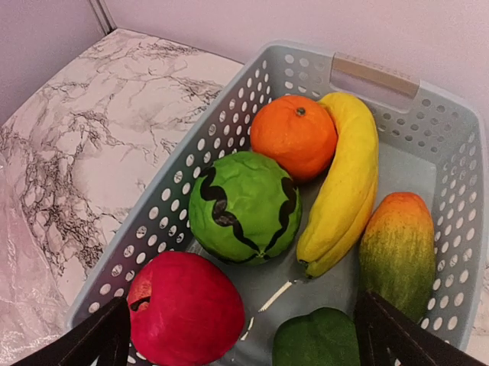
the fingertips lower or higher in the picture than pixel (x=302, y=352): higher
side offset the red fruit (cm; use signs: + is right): -3
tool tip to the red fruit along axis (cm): 2
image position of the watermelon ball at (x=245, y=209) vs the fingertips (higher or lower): higher
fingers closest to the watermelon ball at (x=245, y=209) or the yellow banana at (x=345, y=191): watermelon ball
